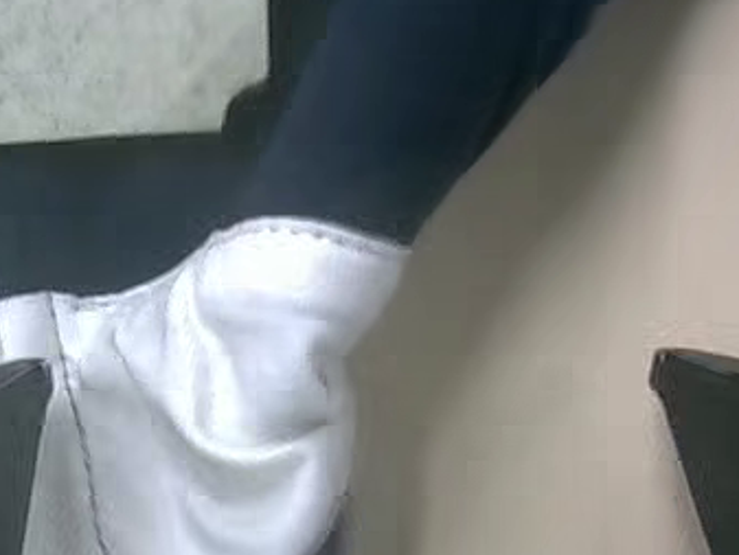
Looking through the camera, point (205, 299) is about nine centimetres away.
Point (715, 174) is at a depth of thirteen centimetres.
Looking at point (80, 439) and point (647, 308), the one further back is point (647, 308).
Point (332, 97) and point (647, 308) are six centimetres apart.
